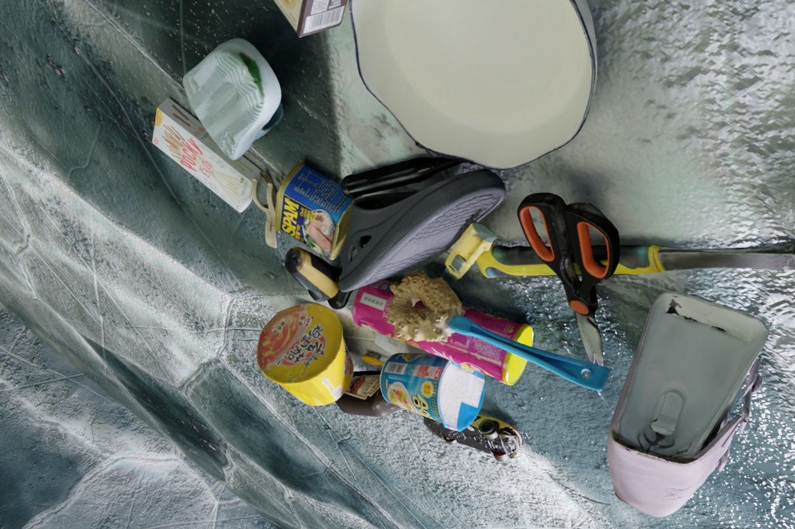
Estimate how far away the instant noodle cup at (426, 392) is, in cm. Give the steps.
Edges: (382, 369), (481, 406)
Physical size parallel to the image plane ≈ 13.7 cm
Size in the image = √((481 − 382)² + (406 − 369)²) = 106 px
Focal length ≈ 690 px
Distance from the camera = focal length × physical size ÷ size in the image = 690 × 13.7 ÷ 106 = 89.2 cm
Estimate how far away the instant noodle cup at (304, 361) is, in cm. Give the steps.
Edges: (308, 303), (308, 405)
Physical size parallel to the image plane ≈ 15.7 cm
Size in the image = 405 − 303 = 102 px
Distance from the camera = focal length × physical size ÷ size in the image = 690 × 15.7 ÷ 102 = 106.2 cm
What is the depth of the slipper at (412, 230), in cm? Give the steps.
Edges: (340, 253), (506, 192)
Physical size parallel to the image plane ≈ 18.2 cm
Size in the image = √((506 − 340)² + (253 − 192)²) = 177 px
Distance from the camera = focal length × physical size ÷ size in the image = 690 × 18.2 ÷ 177 = 70.9 cm
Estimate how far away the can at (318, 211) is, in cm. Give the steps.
Edges: (277, 190), (347, 231)
Physical size parallel to the image plane ≈ 9.6 cm
Size in the image = √((347 − 277)² + (231 − 190)²) = 81 px
Distance from the camera = focal length × physical size ÷ size in the image = 690 × 9.6 ÷ 81 = 81.8 cm
